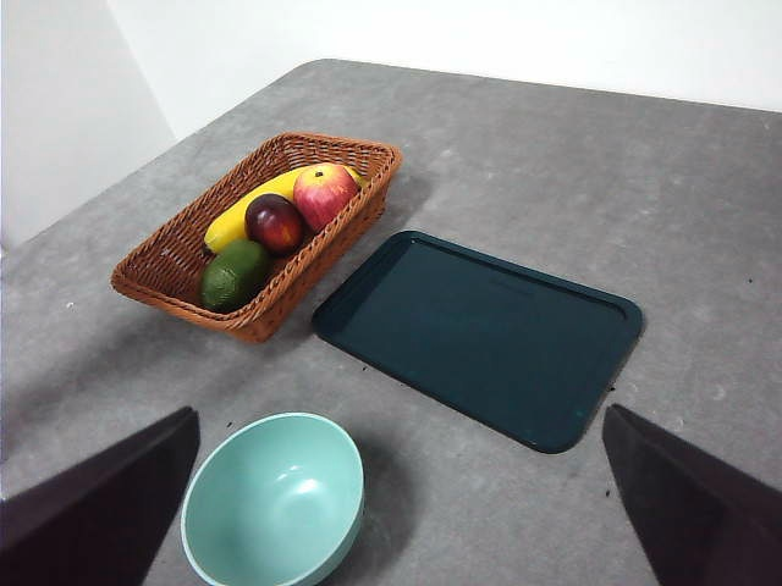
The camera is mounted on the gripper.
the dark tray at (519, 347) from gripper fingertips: 14.1 in
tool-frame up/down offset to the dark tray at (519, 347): 5.5 in down
